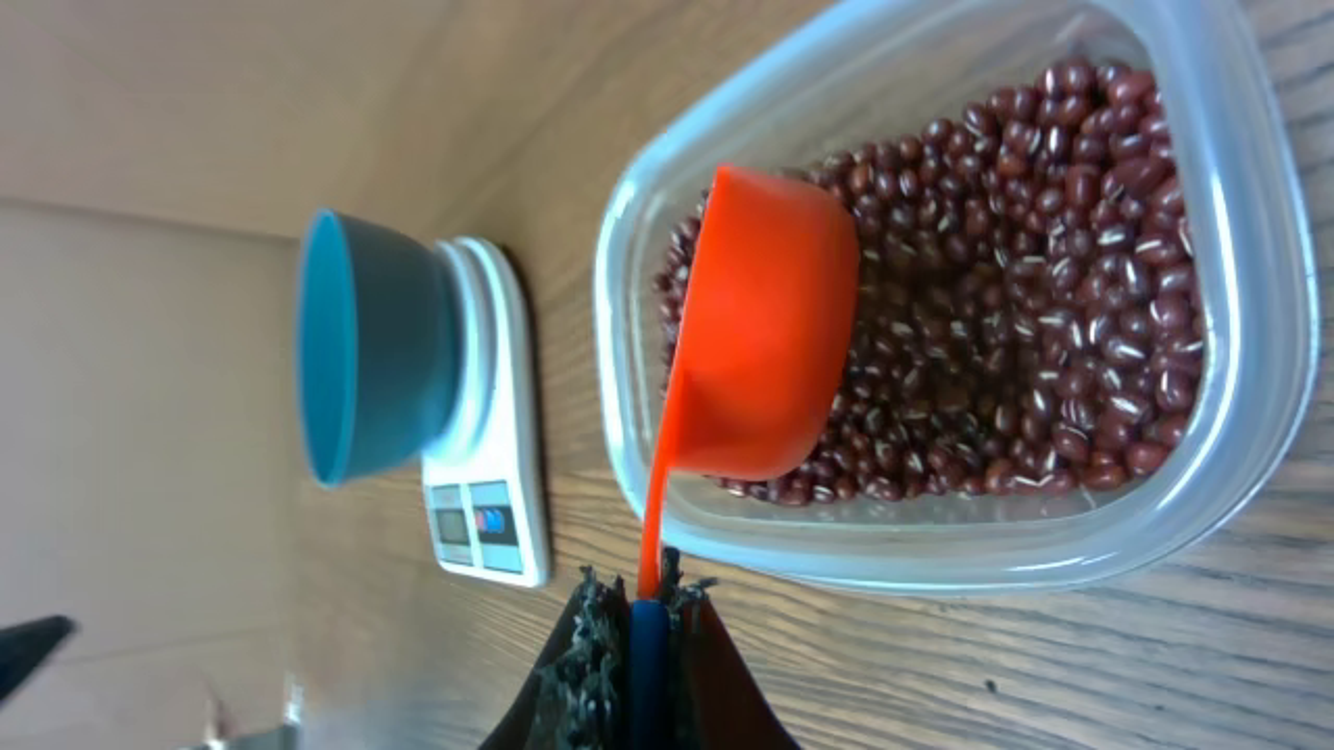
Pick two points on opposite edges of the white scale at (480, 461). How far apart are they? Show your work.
Physical size ≈ 21.3 cm
Opposite edges: (463, 238), (490, 580)
Apparent size = sqrt((490 - 463)^2 + (580 - 238)^2) = 343 px
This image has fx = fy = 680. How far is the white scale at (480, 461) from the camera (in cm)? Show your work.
Depth = focal length * physical size / apparent size = 680 * 21.3 / 343 = 42.2 cm
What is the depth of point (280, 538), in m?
1.075
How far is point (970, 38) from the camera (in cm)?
13.3
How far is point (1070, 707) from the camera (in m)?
0.170
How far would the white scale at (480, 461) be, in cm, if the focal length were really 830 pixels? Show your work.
Depth = focal length * physical size / apparent size = 830 * 21.3 / 343 = 51.5 cm
